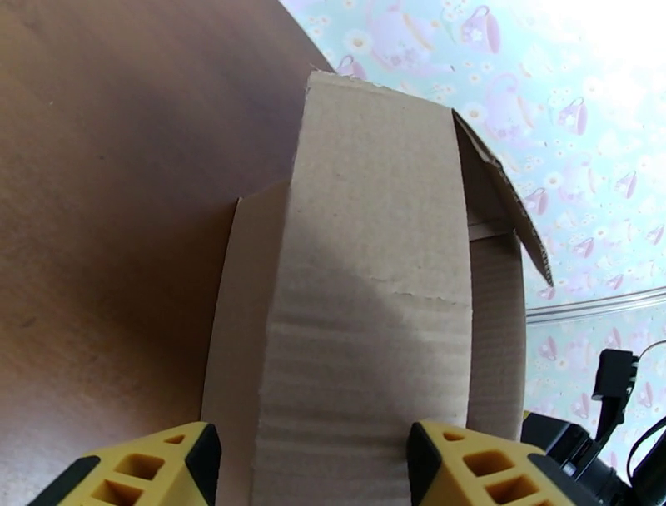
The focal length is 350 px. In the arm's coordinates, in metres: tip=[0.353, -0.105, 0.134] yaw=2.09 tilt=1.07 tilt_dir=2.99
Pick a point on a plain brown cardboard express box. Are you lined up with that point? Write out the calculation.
Plain brown cardboard express box: at (343, 374)
Spot straight below the gripper: (323, 434)
Offset right in the image ≈ 0.005 m
Offset up in the image ≈ 0.017 m
Image right, in the arm's axes = (cos(yaw), sin(yaw)) = (cos(2.09), sin(2.09)) = (-0.496, 0.868)
Image up, in the arm's axes = (-sin(yaw), cos(yaw)) = (-0.868, -0.496)
Move = offset right × image right + offset up × image up = 0.005 × (-0.496, 0.868) + 0.017 × (-0.868, -0.496) = (-0.017, -0.004) m
Target = tip + move = (0.353, -0.105) + (-0.017, -0.004) = (0.336, -0.109) m
Distance to move = √((-0.017)² + (-0.004)²) = 0.017 m
Lined up (within 0.02 m)? 0.017 < 0.02, so yes
